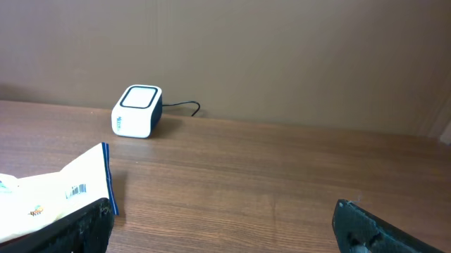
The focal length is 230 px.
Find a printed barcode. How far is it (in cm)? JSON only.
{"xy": [77, 190], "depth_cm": 31.2}
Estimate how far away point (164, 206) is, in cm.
33.6
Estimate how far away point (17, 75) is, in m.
0.646
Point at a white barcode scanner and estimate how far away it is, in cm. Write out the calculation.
Location: (138, 107)
Endpoints: (113, 108), (162, 113)
Apparent size = √((162 − 113)² + (113 − 108)²) = 49 px
True size ≈ 10.7 cm
Distance = focal length × true size ÷ apparent size = 230 × 10.7 ÷ 49 = 50.2 cm
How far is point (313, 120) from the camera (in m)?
0.621
